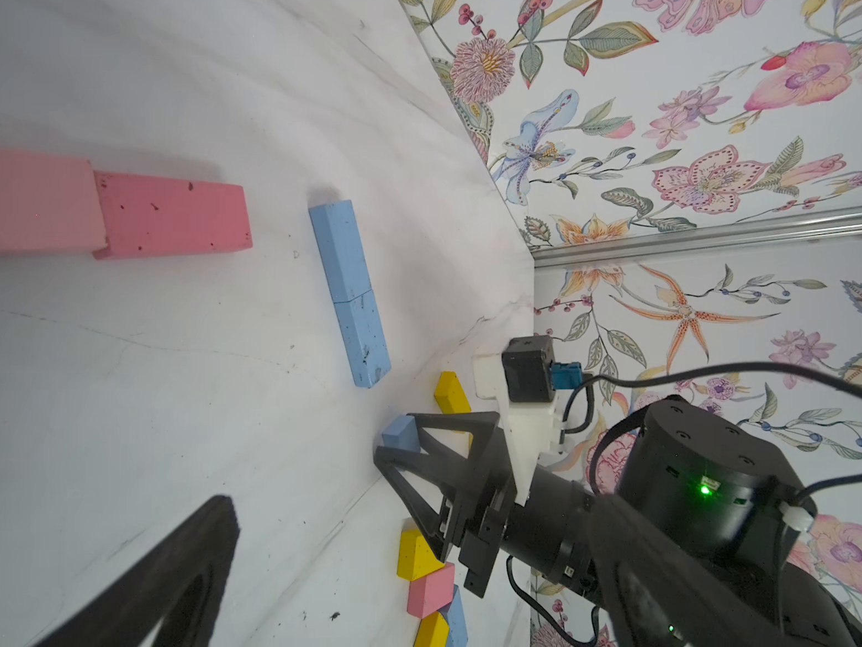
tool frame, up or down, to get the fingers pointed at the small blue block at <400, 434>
down
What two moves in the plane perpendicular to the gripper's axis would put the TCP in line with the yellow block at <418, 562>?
0.2cm to the right, 21.8cm down
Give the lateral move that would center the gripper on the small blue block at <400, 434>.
1.2cm to the left
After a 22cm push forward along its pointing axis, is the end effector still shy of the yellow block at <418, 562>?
no
